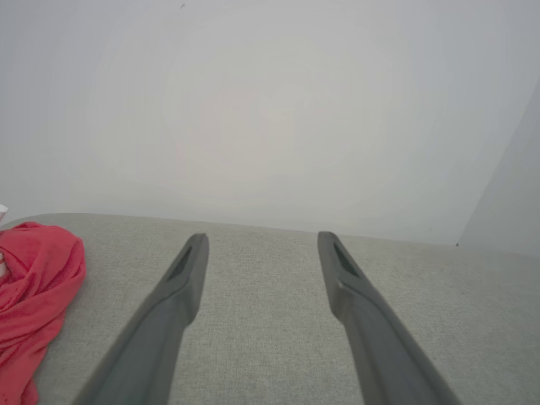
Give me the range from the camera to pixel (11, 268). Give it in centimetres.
about 22.2 centimetres

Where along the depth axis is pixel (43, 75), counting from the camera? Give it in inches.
about 18.3 inches

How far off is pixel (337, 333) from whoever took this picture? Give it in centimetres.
about 26.8 centimetres

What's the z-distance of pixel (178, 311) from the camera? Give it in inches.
about 2.8 inches

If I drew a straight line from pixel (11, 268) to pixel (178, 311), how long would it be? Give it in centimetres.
about 24.6 centimetres

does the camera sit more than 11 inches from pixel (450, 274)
yes

